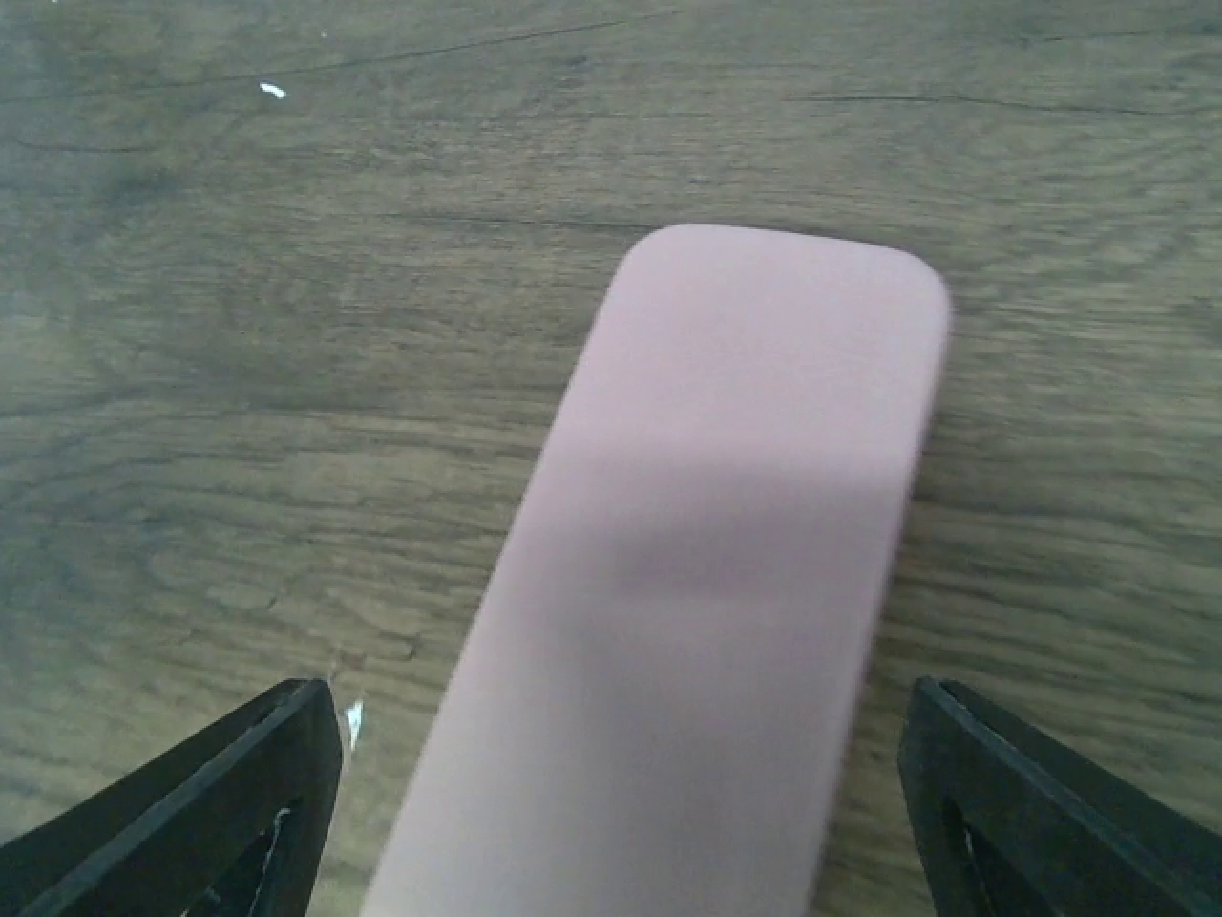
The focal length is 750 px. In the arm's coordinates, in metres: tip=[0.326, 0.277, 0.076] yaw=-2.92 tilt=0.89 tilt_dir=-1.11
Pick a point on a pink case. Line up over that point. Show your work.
Pink case: pixel (634, 749)
Spot straight below the gripper: (675, 742)
Gap right in the image ≈ -0.007 m
Gap up in the image ≈ -0.002 m
Image right, in the arm's axes = (cos(yaw), sin(yaw)) = (cos(-2.92), sin(-2.92)) = (-0.976, -0.220)
Image up, in the arm's axes = (-sin(yaw), cos(yaw)) = (0.220, -0.976)
Move = gap right × image right + gap up × image up = -0.007 × (-0.976, -0.220) + (-0.002) × (0.220, -0.976) = (0.006, 0.003) m
New position = tip + move = (0.326, 0.277) + (0.006, 0.003) = (0.332, 0.280) m
Length of the move = √(0.006² + 0.003²) = 0.007 m
Lined up to begin with (within 0.02 m)? 0.007 < 0.02, so yes
